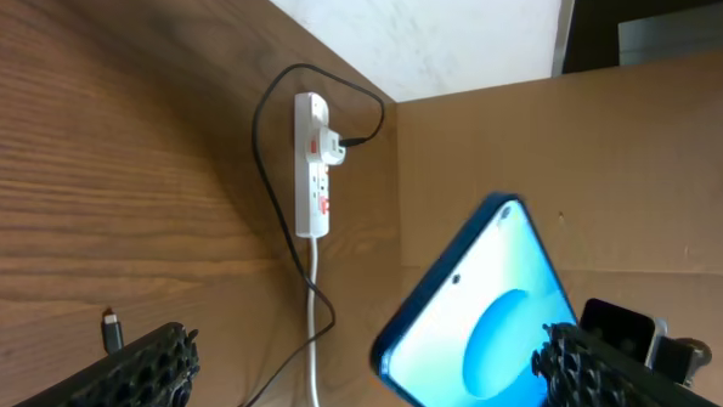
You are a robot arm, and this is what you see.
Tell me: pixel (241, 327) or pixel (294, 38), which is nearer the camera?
pixel (241, 327)
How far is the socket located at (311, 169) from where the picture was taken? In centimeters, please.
55.2 centimeters
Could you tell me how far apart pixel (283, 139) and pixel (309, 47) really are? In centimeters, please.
17.2 centimeters
